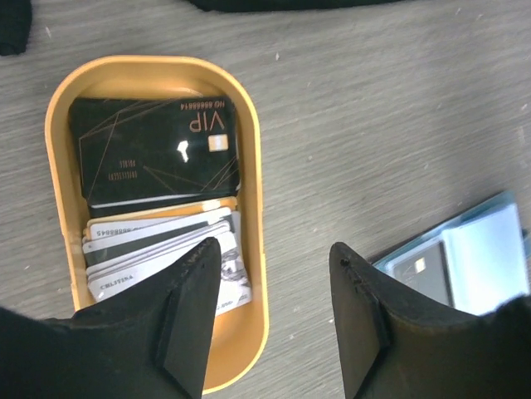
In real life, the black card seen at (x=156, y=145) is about 8 cm long.
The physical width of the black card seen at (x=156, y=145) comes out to 6 cm.
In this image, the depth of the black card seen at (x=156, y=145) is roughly 20 cm.
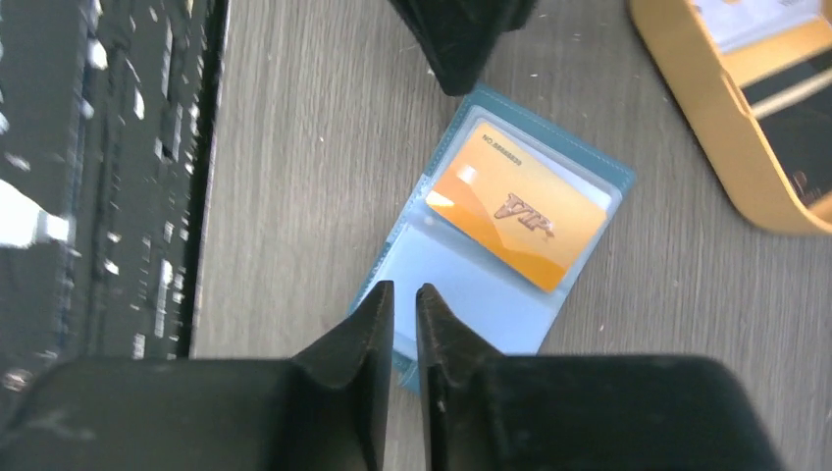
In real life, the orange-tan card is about 8 cm long.
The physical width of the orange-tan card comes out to 5 cm.
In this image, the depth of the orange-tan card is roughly 23 cm.
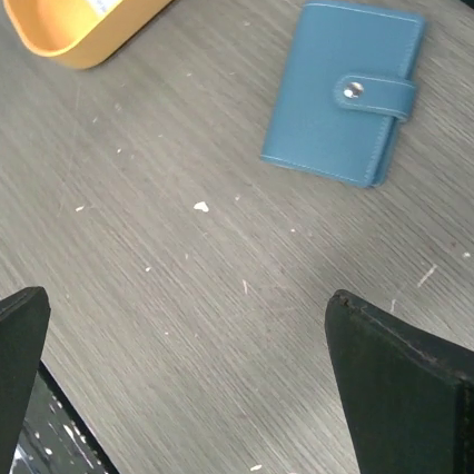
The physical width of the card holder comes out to 8 cm.
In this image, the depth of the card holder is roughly 28 cm.
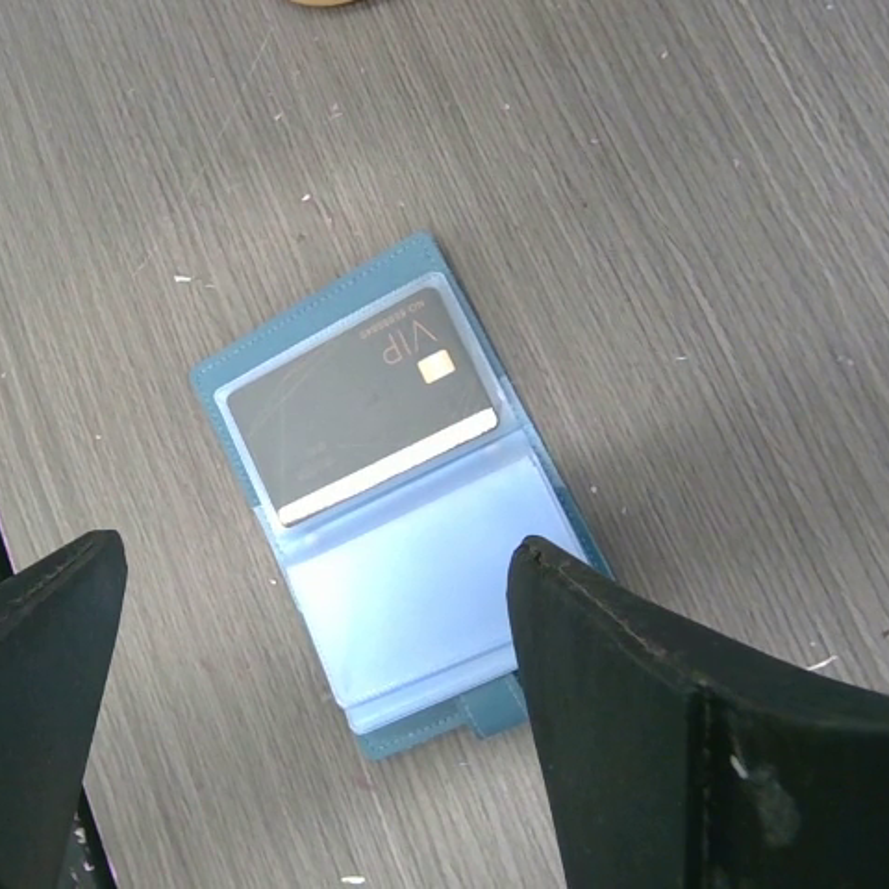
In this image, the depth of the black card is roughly 28 cm.
